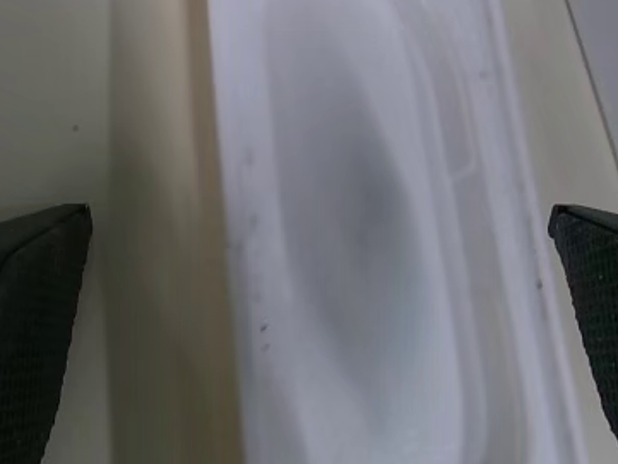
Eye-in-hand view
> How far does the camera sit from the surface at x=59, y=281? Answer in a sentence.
The range from the camera to the surface at x=59, y=281 is 8.4 centimetres.
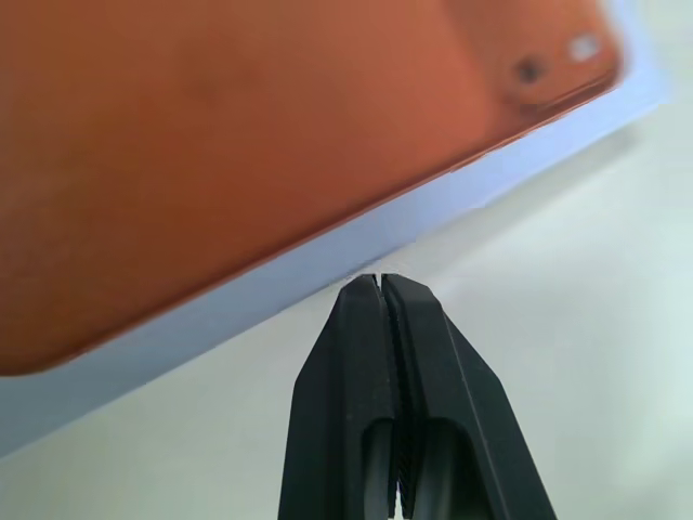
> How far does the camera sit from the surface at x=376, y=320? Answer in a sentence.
The range from the camera to the surface at x=376, y=320 is 7.5 centimetres.
